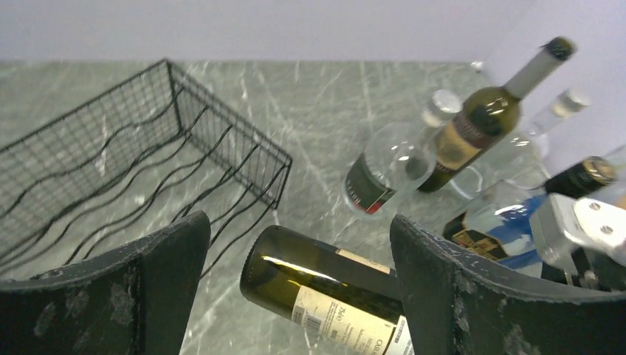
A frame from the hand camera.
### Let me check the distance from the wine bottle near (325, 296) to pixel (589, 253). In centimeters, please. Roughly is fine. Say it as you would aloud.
Seventeen centimetres.

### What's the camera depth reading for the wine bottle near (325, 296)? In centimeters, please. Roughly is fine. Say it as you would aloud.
Twenty-five centimetres.

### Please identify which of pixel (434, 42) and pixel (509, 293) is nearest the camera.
Pixel (509, 293).

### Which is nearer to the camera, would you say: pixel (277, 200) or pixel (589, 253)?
Pixel (589, 253).

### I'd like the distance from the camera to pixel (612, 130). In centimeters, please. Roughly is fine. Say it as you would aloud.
Sixty-one centimetres.

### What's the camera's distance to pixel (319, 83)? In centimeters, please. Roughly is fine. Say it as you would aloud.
Sixty-four centimetres.

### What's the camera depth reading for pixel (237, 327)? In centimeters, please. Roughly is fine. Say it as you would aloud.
Thirty-nine centimetres.

